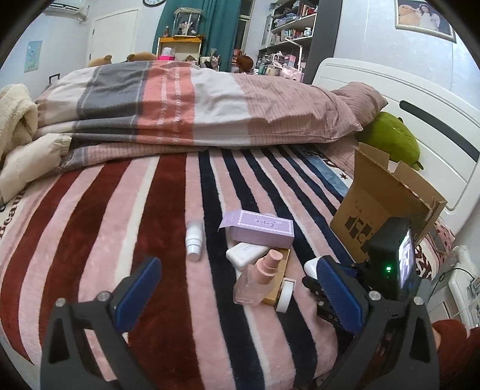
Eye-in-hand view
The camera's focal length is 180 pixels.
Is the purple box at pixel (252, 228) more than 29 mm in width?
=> yes
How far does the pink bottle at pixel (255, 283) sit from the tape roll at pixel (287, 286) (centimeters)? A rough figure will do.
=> 4 cm
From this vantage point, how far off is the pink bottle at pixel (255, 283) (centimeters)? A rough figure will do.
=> 18 cm
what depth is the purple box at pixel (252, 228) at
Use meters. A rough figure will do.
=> 0.25 m
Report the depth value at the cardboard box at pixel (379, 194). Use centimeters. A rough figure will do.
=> 22 cm
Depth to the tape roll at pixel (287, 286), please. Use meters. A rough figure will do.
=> 0.19 m
